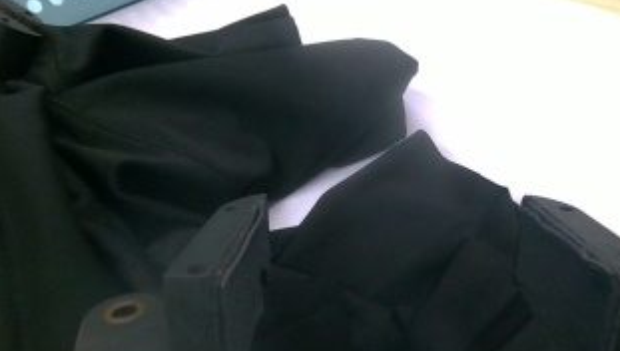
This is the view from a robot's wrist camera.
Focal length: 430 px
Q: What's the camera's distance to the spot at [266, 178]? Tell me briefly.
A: Relative to the camera, the spot at [266, 178] sits at a depth of 19 centimeters.
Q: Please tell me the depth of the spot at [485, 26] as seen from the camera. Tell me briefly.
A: The spot at [485, 26] is at a depth of 29 centimeters.
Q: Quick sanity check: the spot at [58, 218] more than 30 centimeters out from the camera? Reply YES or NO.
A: NO
